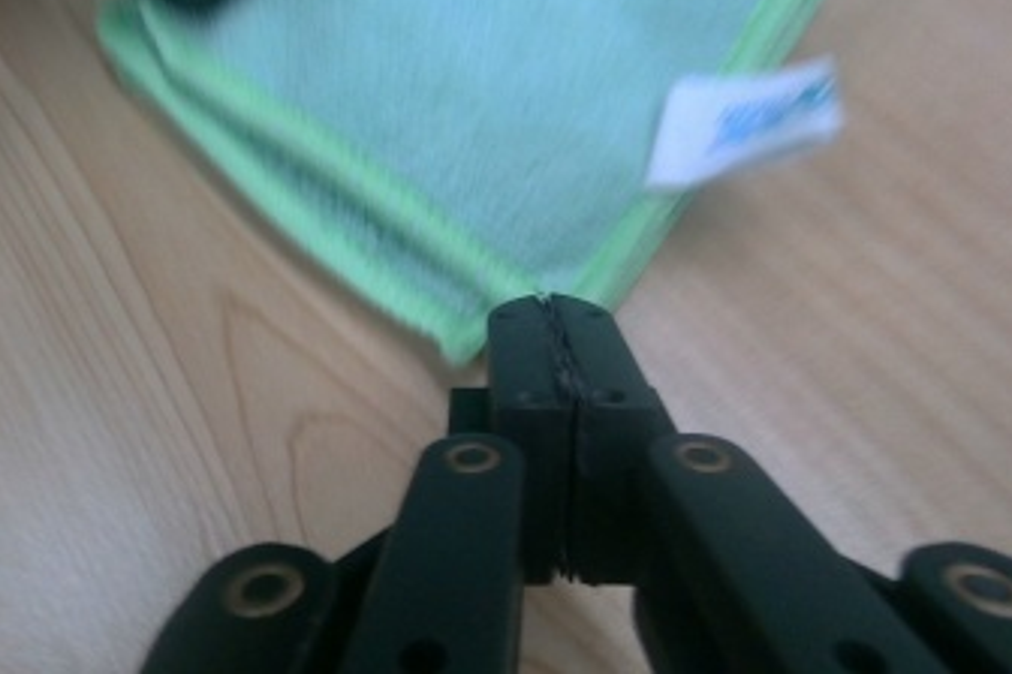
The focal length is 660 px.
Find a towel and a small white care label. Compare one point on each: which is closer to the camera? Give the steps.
Towel: at (414, 94), depth ≈ 12.4 cm
Small white care label: at (742, 118), depth ≈ 9.5 cm
Depths: 9.5 < 12.4
Answer: small white care label
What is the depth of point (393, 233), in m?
0.112
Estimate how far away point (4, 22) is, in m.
0.159
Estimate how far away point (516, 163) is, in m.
0.116
